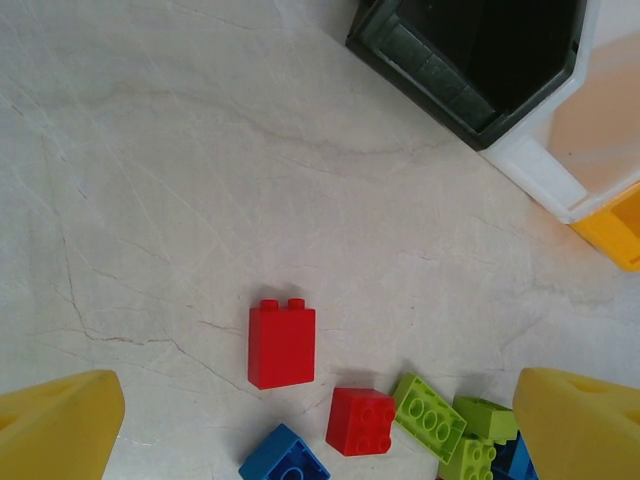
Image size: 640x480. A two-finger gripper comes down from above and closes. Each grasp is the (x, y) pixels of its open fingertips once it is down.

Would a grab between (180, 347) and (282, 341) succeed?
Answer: No

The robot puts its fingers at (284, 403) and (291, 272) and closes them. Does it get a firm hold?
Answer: Yes

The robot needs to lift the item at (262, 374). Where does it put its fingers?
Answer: [[229, 343], [320, 334]]

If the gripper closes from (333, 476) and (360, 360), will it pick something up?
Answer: Yes

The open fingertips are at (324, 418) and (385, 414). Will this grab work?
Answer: Yes

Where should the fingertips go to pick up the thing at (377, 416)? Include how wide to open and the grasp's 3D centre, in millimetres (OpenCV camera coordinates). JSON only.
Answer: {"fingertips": [[348, 367], [365, 465]], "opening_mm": 62, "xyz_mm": [25, 104, 232]}

